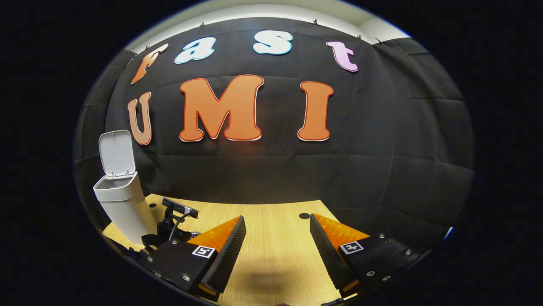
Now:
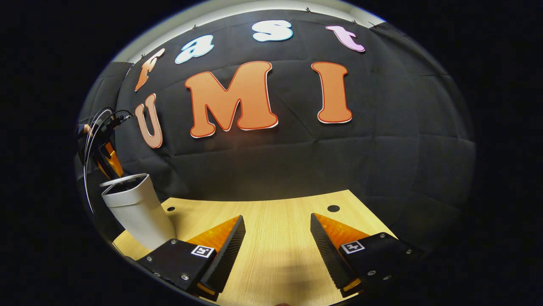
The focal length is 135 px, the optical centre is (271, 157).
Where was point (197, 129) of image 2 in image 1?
[186, 133]
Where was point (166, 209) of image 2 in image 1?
[148, 205]
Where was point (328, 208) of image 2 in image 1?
[300, 215]
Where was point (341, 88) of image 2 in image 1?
[324, 108]
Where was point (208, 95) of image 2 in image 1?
[200, 102]
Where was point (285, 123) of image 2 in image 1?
[267, 137]
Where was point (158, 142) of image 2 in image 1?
[146, 140]
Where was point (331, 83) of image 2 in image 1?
[315, 103]
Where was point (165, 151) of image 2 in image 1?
[152, 149]
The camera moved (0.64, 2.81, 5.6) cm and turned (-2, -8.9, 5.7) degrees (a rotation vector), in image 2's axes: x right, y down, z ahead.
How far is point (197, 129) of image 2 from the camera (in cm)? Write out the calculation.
In image 1: (186, 133)
Lens distortion: too large to triangulate
Estimated depth ≈ 49.1 cm
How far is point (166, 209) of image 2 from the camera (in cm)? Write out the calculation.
In image 1: (148, 205)
Lens distortion: too large to triangulate
Estimated depth ≈ 52.5 cm
